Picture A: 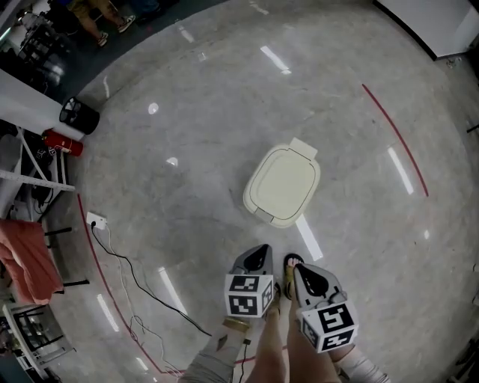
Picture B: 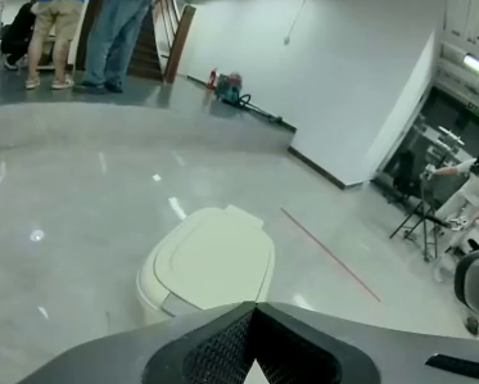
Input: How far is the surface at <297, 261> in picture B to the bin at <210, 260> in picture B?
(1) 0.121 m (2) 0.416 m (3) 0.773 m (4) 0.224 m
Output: (3)
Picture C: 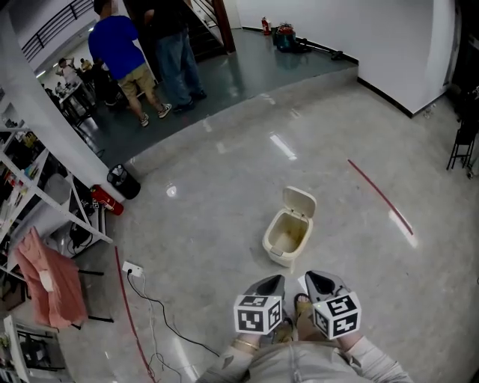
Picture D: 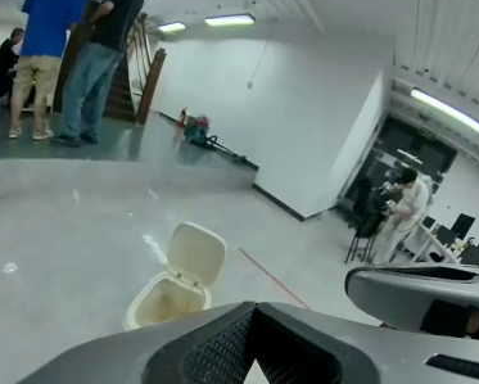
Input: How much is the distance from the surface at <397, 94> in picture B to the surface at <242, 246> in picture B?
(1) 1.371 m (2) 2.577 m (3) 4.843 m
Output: (2)
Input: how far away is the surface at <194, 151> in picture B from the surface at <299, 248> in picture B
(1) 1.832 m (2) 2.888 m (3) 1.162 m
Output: (3)
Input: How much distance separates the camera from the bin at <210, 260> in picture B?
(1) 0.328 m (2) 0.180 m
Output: (1)
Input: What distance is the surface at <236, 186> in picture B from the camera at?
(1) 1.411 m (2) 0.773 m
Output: (1)
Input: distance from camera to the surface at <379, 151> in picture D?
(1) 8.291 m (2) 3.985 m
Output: (2)
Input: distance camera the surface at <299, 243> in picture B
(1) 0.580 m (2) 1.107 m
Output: (2)
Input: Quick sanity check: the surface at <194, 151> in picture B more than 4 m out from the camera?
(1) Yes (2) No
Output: (2)
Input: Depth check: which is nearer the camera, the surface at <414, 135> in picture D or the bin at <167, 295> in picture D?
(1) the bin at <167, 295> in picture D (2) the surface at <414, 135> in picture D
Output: (1)
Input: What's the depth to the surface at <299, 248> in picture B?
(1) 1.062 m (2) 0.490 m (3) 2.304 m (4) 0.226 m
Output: (1)
